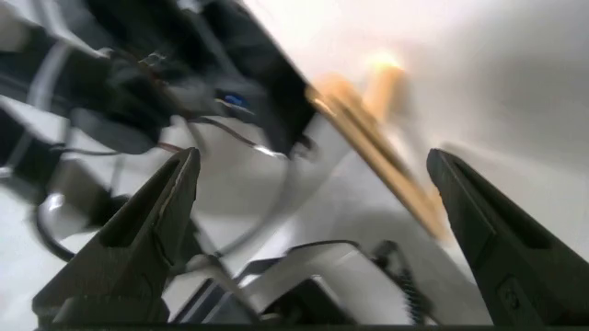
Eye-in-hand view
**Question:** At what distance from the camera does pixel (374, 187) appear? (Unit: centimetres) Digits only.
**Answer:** 88.0

